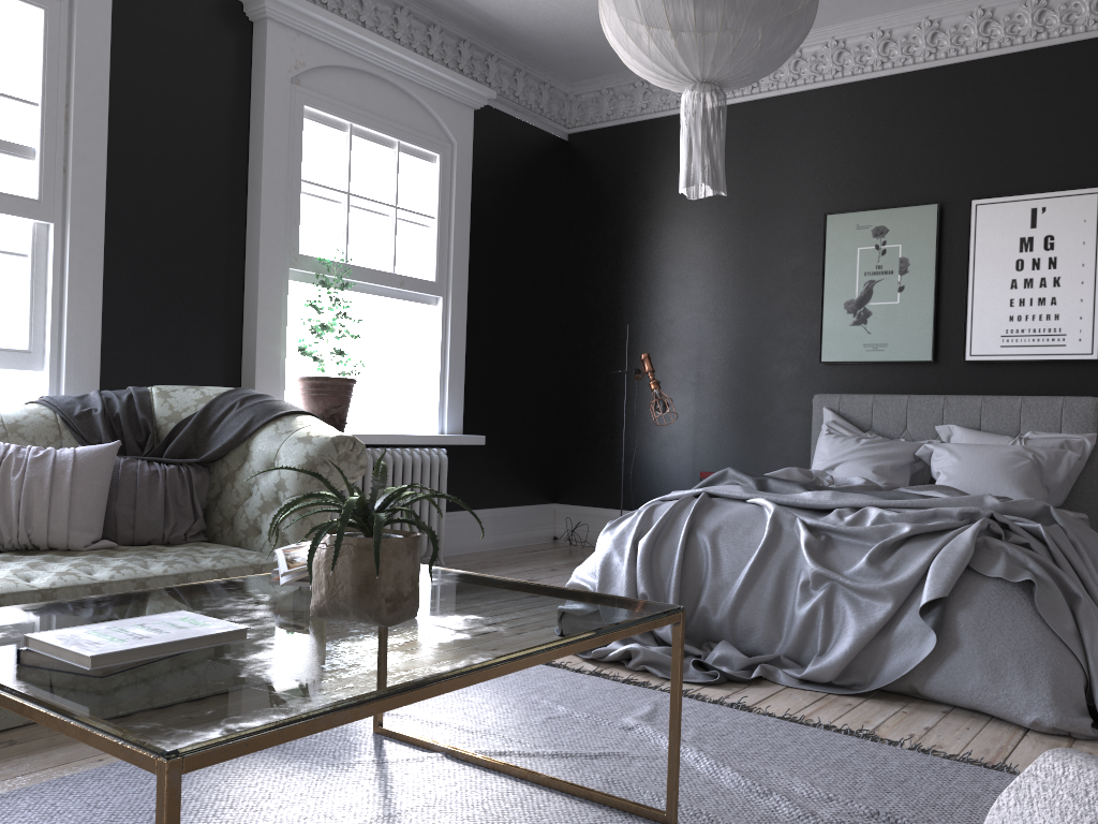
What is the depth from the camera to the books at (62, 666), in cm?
175.6
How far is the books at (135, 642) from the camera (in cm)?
171.4
